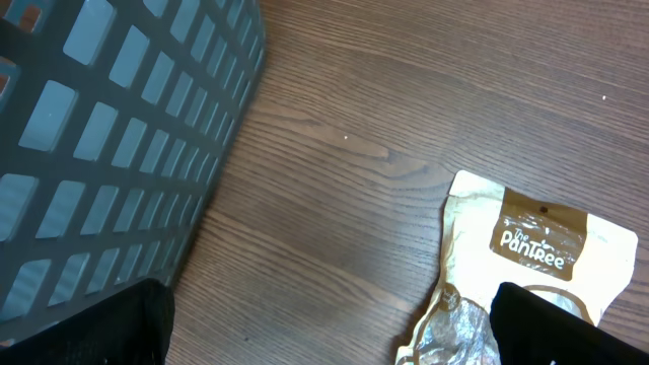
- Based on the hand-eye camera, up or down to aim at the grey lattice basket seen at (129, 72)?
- up
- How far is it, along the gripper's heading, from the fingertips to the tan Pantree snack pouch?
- around 15.4 cm
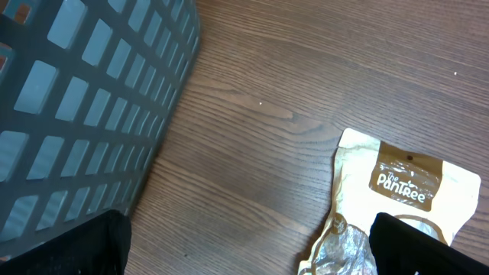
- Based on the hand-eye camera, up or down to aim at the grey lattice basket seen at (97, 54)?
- up
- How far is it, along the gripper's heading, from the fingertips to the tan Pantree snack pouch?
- around 15.5 cm
